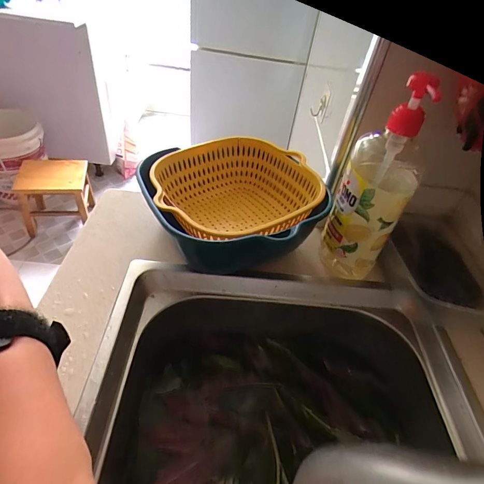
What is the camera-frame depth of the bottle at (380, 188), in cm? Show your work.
Opposite edges: (420, 71), (345, 278)
Real span across the line of sight ≈ 28.3 cm
Apparent span = √((420 - 345)² + (278 - 71)²) = 220 px
Focal length ≈ 330 px
Depth = focal length × real span / apparent span = 330 × 28.3 / 220 = 42.5 cm
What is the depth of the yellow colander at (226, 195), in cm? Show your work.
Opposite edges: (153, 201), (323, 182)
Real span across the line of sight ≈ 27.1 cm
Apparent span = √((323 - 153)² + (201 - 182)²) = 171 px
Depth = focal length × real span / apparent span = 330 × 27.1 / 171 = 52.3 cm
